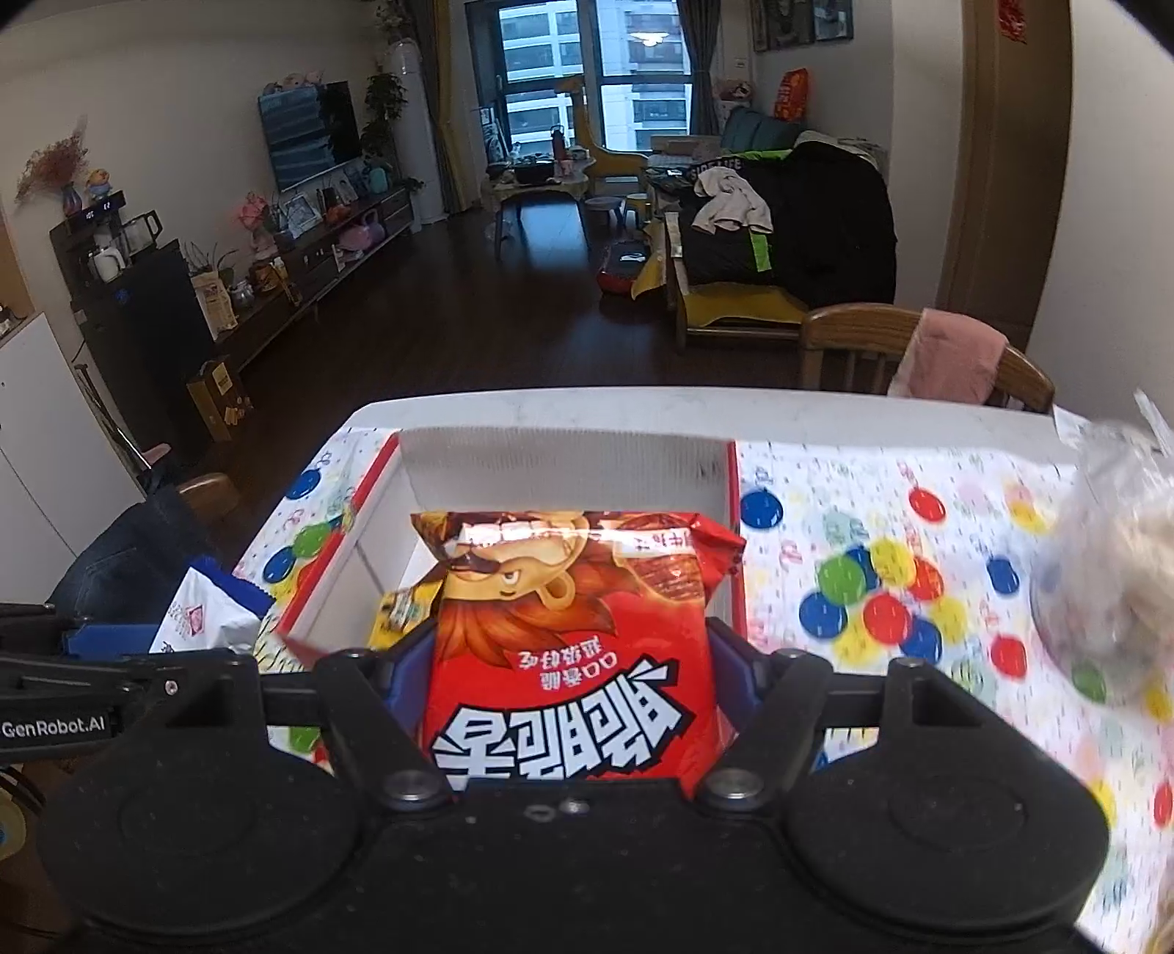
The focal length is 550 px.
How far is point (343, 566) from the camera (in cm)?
37.0
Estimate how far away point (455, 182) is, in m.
4.087
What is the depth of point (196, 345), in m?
1.883
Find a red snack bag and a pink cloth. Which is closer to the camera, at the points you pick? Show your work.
Red snack bag: at (572, 643), depth ≈ 12.4 cm
Pink cloth: at (952, 359), depth ≈ 68.6 cm
Compare the depths: 12.4 < 68.6
Answer: red snack bag
